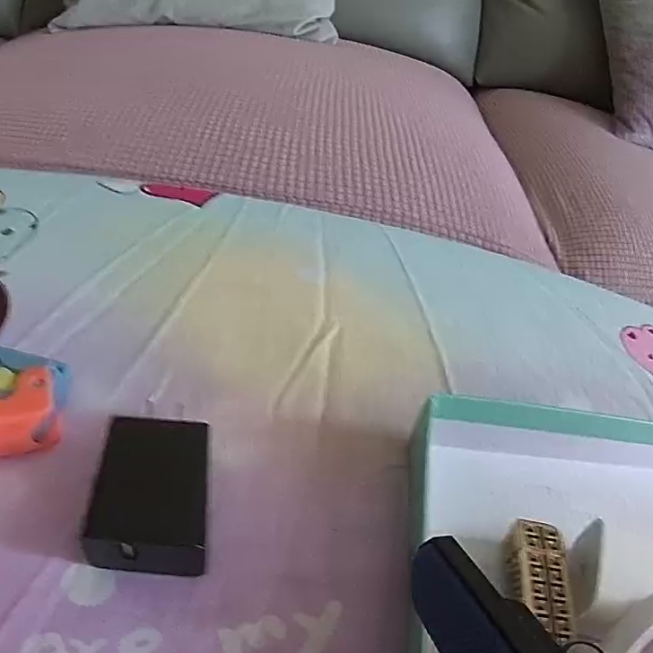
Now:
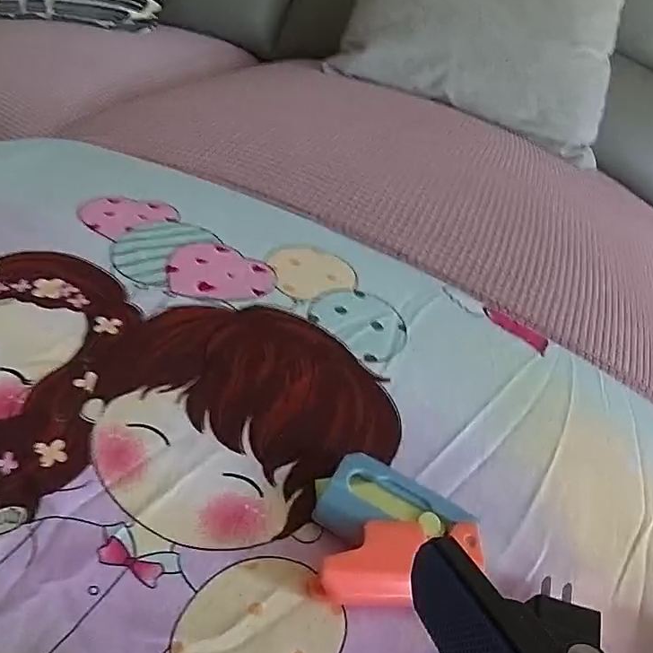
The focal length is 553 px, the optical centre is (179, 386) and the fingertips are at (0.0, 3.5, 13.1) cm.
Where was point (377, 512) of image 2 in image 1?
out of view
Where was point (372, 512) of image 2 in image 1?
out of view
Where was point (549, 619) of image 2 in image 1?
[113, 441]
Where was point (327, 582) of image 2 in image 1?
out of view
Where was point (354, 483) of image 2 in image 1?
out of view
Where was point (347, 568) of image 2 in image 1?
out of view
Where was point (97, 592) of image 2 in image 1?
out of view
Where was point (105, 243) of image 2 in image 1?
out of view
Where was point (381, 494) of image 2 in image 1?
out of view
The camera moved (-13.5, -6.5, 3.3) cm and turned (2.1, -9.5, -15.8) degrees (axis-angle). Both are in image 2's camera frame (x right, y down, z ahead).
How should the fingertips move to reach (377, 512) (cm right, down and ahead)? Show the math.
Match in image 1: out of view, so can't triangulate
Estimated depth ≈ 20.1 cm
Right of the camera ≈ 7.7 cm
Down from the camera ≈ 4.9 cm
Offset = (right, down, depth) - fingertips = (7.7, 4.9, 20.1) - (0.0, 3.5, 13.1) = (7.7, 1.4, 7.0) cm
Would the fingertips close on that exact spot? no
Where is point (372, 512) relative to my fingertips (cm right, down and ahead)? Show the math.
Match in image 1: out of view, so can't triangulate
Estimated depth ≈ 20.1 cm
Right of the camera ≈ 7.5 cm
Down from the camera ≈ 4.9 cm
Offset = (right, down, depth) - fingertips = (7.5, 4.9, 20.1) - (0.0, 3.5, 13.1) = (7.5, 1.4, 7.0) cm
Would the fingertips close on that exact spot? no
